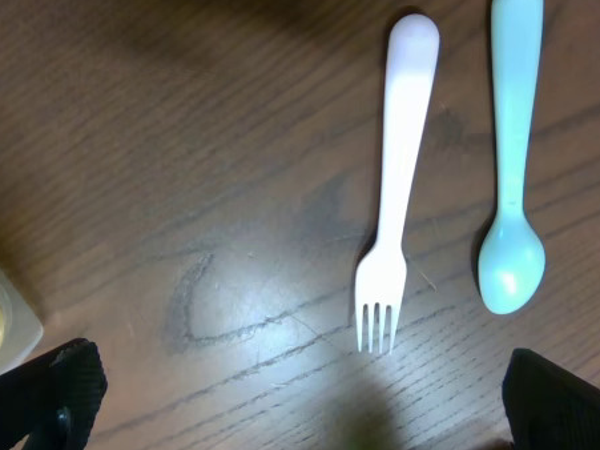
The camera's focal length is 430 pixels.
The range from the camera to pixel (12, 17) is 18.6 cm.
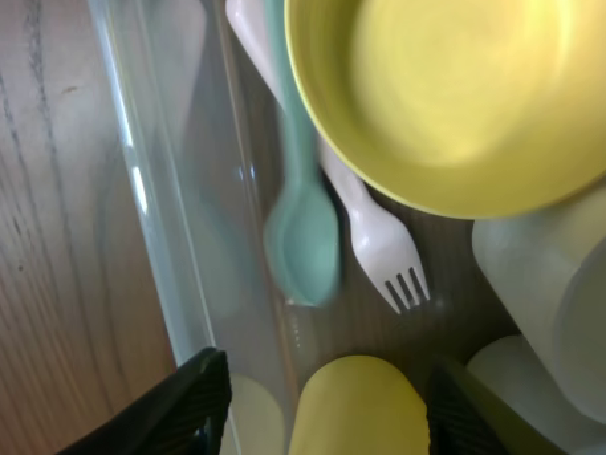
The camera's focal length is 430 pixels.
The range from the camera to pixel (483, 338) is 21.6 cm.
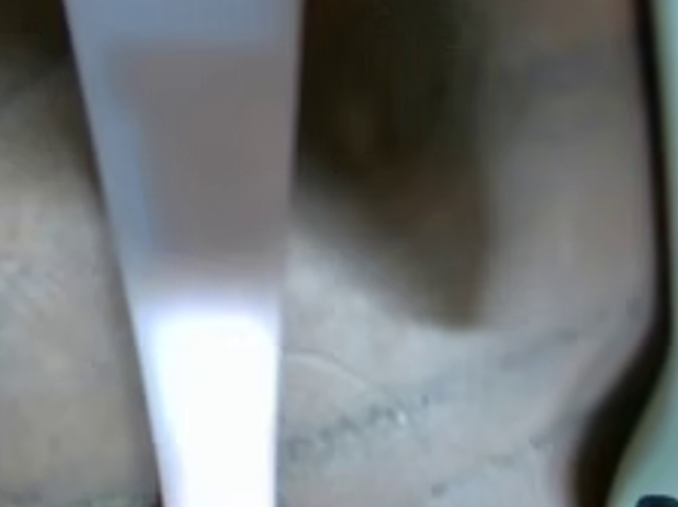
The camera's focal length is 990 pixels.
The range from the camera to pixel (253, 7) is 8.3 cm.
